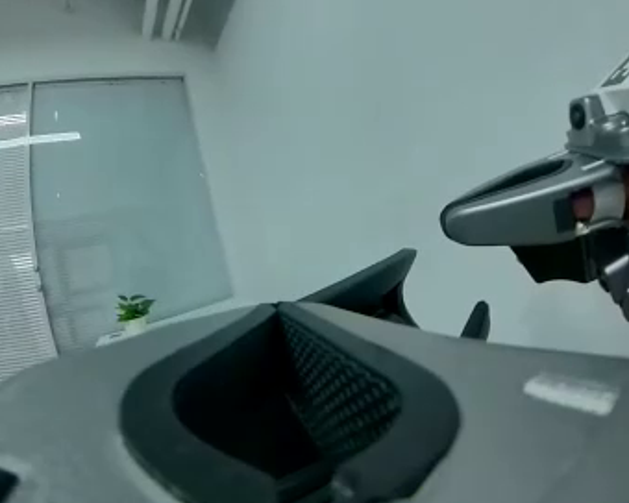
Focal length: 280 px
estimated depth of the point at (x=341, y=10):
929 millimetres
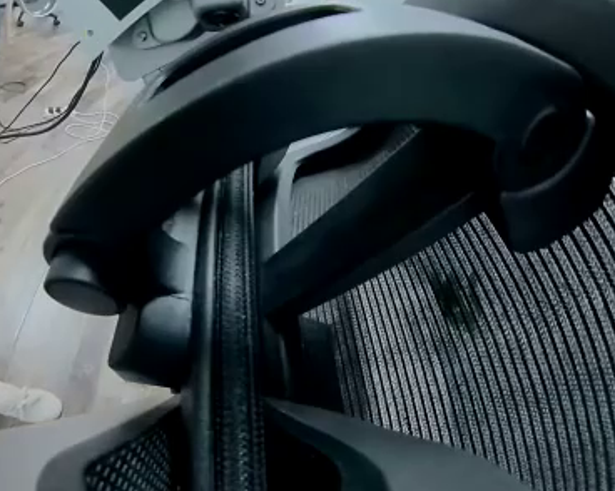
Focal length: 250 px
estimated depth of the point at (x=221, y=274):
100 millimetres
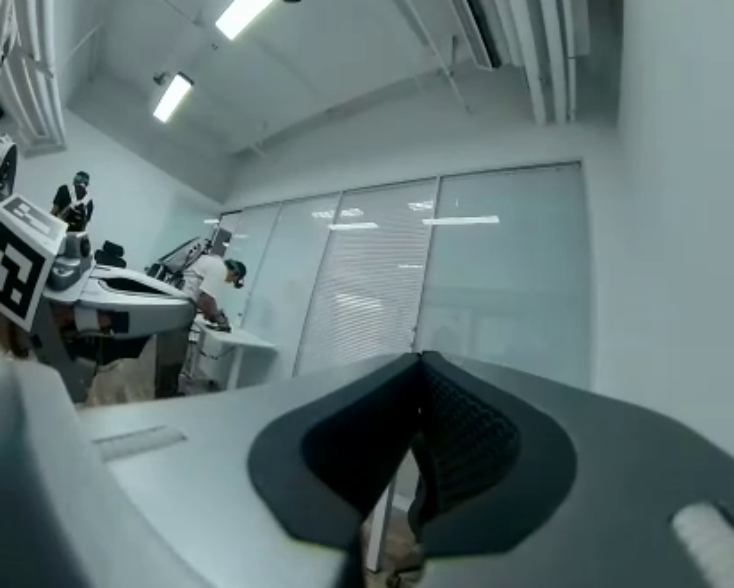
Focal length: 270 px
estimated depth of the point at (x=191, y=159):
4373 millimetres
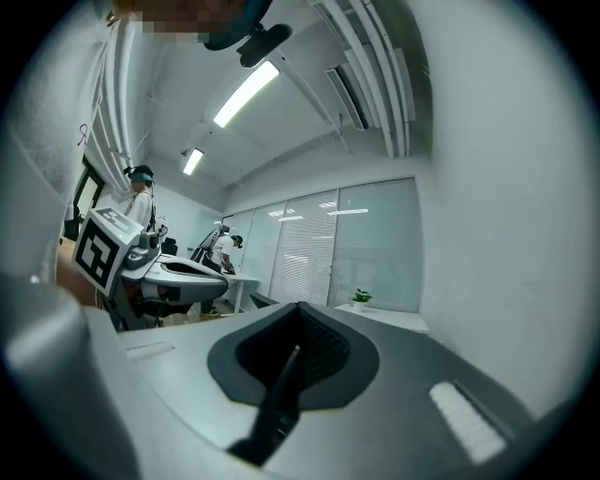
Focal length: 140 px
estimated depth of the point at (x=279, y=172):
3507 millimetres
